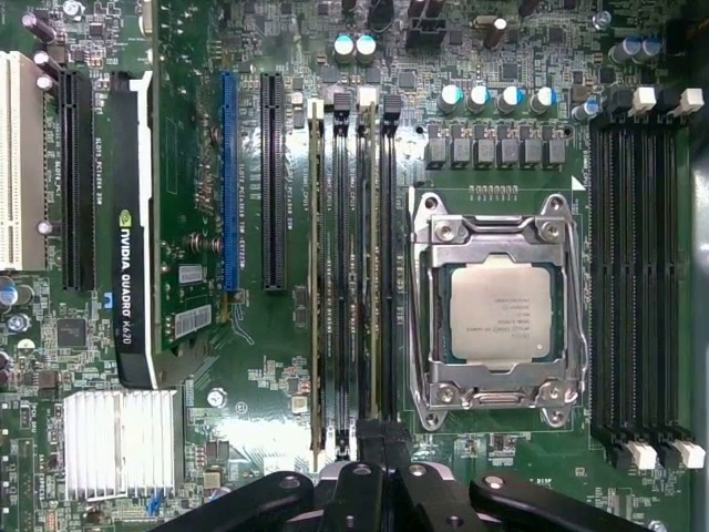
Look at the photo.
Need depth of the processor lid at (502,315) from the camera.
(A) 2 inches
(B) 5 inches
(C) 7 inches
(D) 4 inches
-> (C) 7 inches
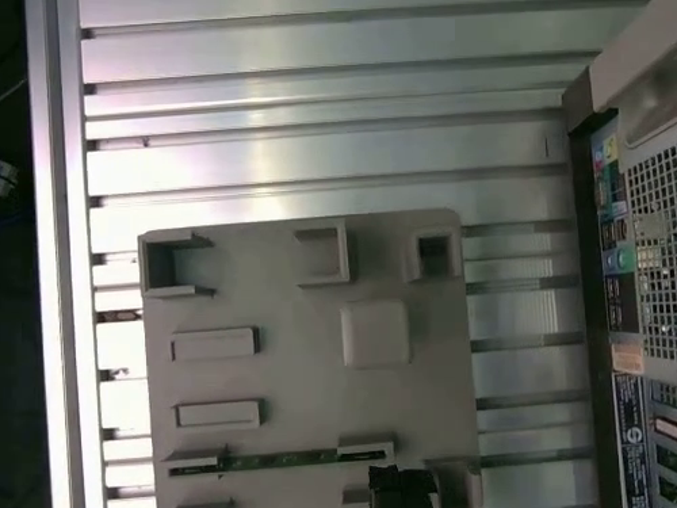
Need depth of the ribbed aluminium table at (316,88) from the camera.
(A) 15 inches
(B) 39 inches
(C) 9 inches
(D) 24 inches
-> (A) 15 inches
